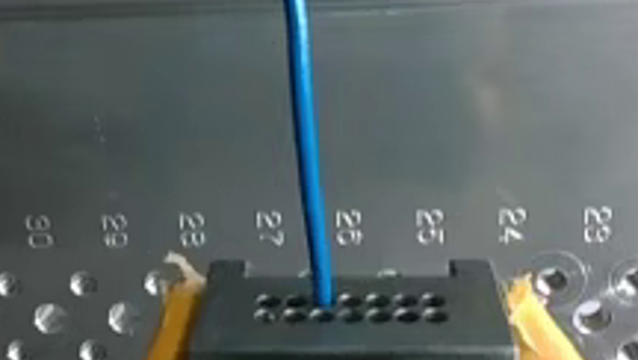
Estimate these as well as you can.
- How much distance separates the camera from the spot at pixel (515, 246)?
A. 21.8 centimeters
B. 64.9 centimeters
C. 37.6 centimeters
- A.
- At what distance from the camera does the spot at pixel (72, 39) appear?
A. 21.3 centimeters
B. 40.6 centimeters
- A.
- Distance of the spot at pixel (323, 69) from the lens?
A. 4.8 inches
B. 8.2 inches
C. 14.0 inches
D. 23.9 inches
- B.
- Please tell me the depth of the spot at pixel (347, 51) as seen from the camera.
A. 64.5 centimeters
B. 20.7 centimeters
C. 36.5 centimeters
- B.
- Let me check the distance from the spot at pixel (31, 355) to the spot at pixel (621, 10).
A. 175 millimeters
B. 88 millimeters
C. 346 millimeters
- A.
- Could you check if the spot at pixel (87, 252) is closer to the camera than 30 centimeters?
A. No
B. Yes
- B.
